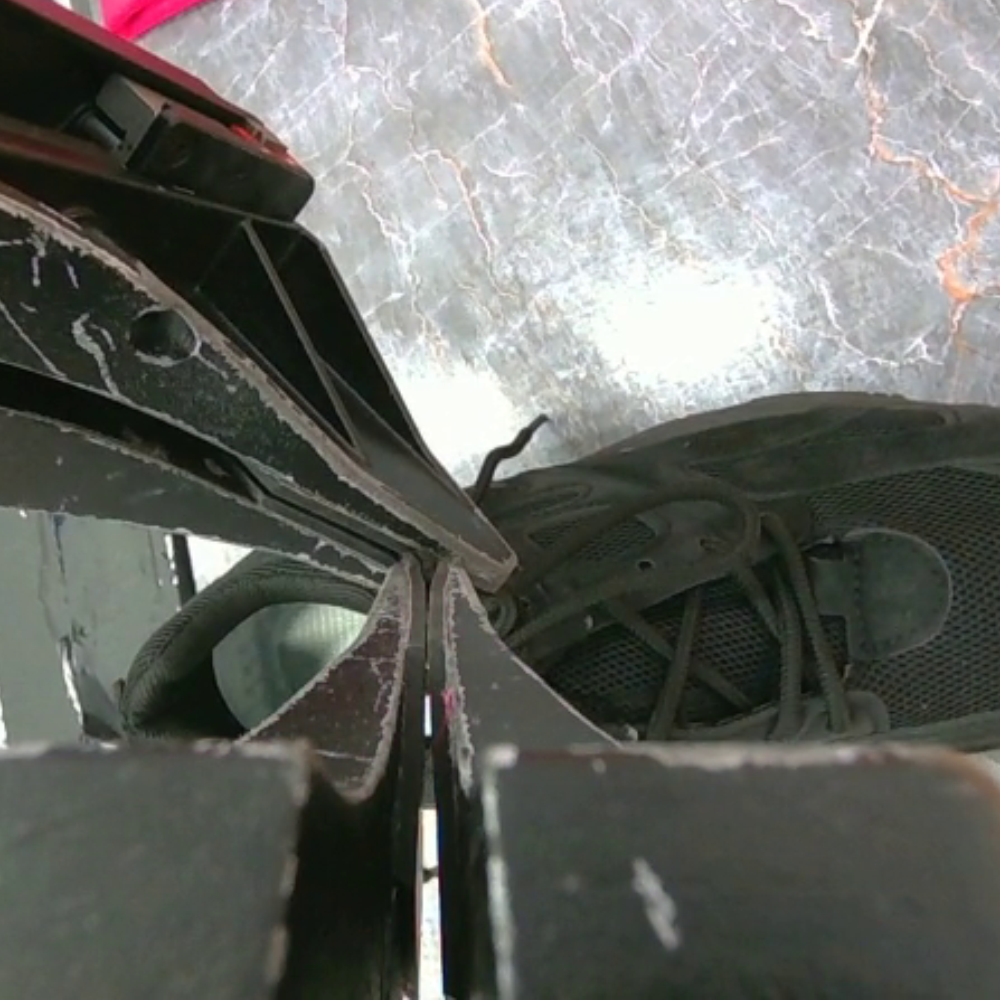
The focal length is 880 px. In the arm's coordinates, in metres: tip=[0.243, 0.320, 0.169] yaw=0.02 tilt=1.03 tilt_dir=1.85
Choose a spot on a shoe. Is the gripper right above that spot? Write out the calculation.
Shoe: at (822, 564)
Where the gripper would land: (543, 578)
Offset right in the picture ≈ 0.062 m
Offset up in the picture ≈ 0.003 m
Picture right, in the arm's axes = (cos(yaw), sin(yaw)) = (cos(0.02), sin(0.02)) = (1.000, 0.020)
Picture up, in the arm's axes = (-sin(yaw), cos(yaw)) = (-0.020, 1.000)
Move = offset right · picture right + offset up · picture up = 0.062 · (1.000, 0.020) + 0.003 · (-0.020, 1.000) = (0.062, 0.004) m
Target = tip + move = (0.243, 0.320) + (0.062, 0.004) = (0.305, 0.324) m
Length of the move = √(0.062² + 0.004²) = 0.062 m
Lined up (within 0.02 m)? 0.062 ≥ 0.02, so no
